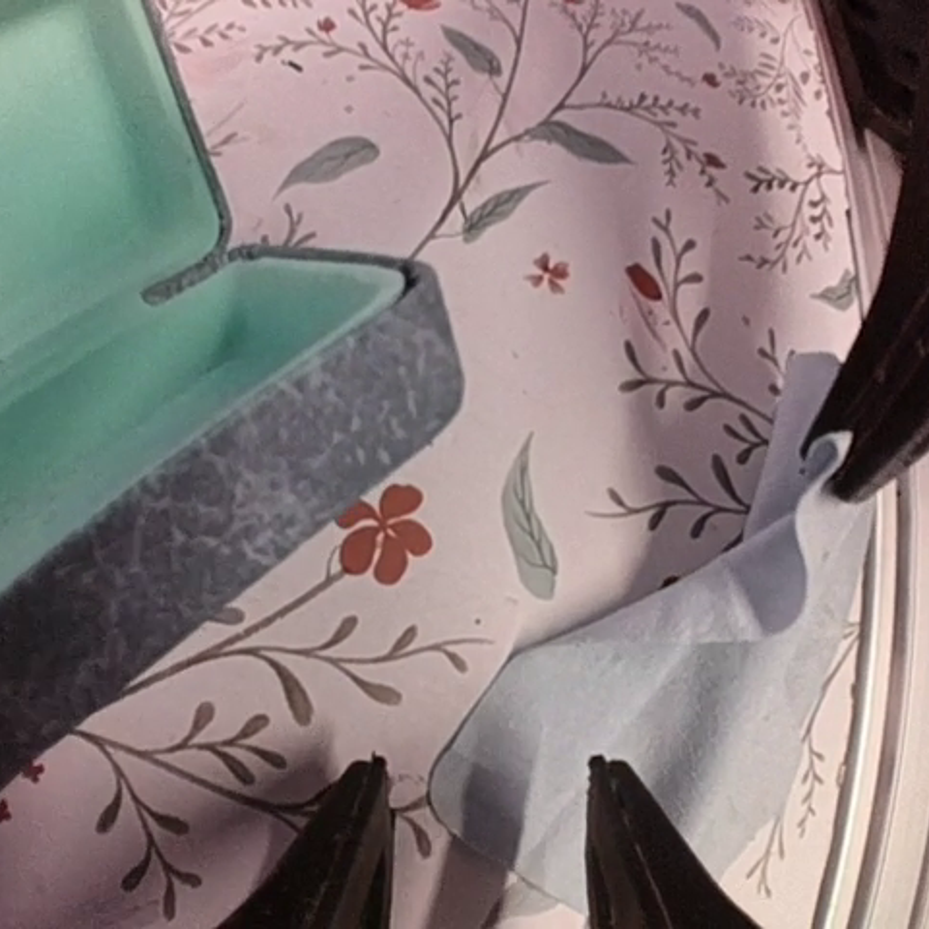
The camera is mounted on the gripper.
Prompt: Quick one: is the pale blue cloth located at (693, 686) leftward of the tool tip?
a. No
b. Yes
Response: a.

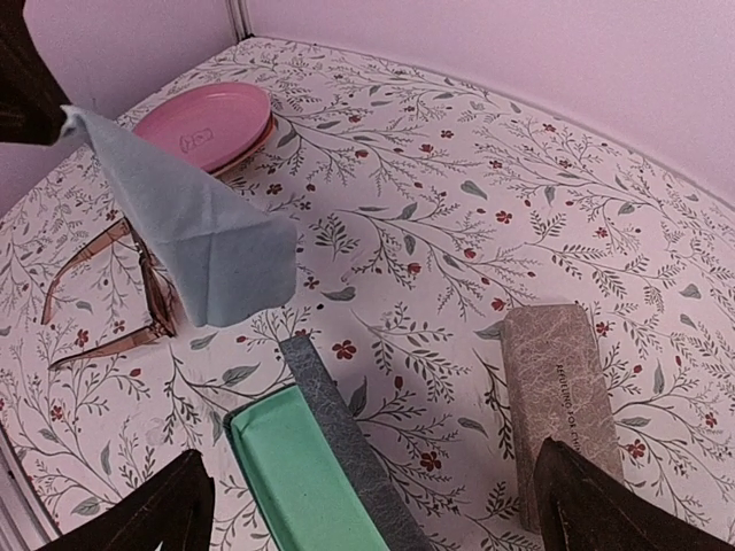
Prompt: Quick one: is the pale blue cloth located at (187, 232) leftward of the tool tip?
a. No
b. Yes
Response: b.

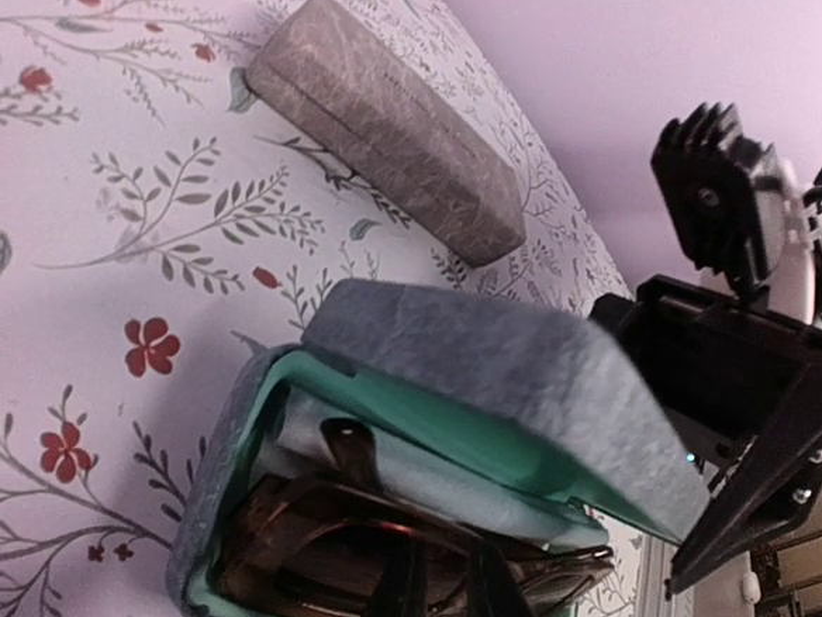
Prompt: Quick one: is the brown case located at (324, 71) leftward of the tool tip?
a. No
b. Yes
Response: b.

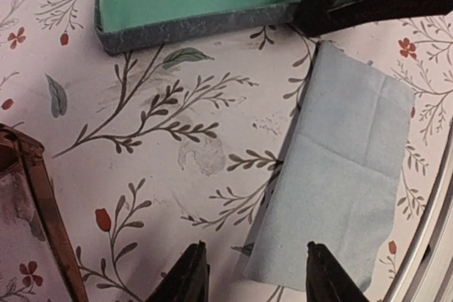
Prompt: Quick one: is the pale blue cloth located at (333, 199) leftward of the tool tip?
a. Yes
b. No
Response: b.

